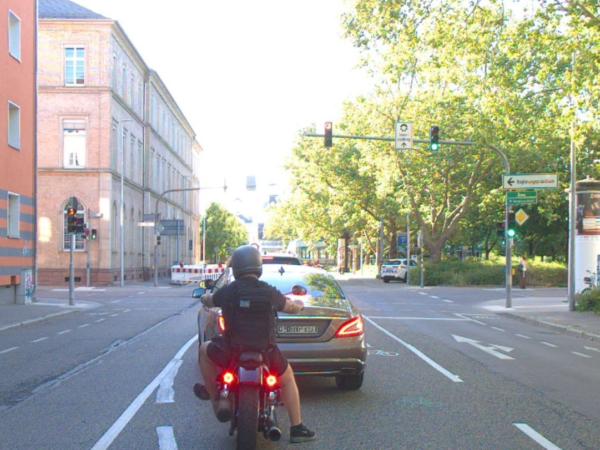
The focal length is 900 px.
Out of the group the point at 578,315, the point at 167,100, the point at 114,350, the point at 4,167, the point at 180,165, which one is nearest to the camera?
the point at 114,350

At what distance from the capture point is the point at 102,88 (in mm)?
48178

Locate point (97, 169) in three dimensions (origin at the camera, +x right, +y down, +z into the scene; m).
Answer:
(-10.85, -2.82, 48.02)

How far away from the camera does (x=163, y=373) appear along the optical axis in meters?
12.2

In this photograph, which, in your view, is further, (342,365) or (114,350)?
(114,350)

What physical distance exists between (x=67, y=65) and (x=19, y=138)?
20064mm

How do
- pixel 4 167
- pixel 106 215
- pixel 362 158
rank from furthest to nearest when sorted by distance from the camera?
pixel 362 158 > pixel 106 215 > pixel 4 167

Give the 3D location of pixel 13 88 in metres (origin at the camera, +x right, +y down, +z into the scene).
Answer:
(-9.15, -4.15, 28.65)

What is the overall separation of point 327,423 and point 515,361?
22.0 ft

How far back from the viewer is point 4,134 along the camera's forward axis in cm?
2765

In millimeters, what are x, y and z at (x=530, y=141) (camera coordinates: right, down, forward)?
(13048, -4521, 50960)

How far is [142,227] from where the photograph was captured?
59.8 metres

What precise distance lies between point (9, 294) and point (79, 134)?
26836 mm

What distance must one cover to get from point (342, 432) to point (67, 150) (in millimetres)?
43139

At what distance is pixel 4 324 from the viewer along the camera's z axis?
68.2ft

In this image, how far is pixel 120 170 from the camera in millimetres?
51420

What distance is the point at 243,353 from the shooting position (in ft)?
23.1

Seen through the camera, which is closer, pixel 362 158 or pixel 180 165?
pixel 362 158

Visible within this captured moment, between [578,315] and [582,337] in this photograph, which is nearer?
[582,337]

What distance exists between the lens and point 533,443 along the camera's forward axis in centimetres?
754

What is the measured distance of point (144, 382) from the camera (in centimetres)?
1138

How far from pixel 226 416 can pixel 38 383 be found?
5615 mm

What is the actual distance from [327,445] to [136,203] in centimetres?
5115
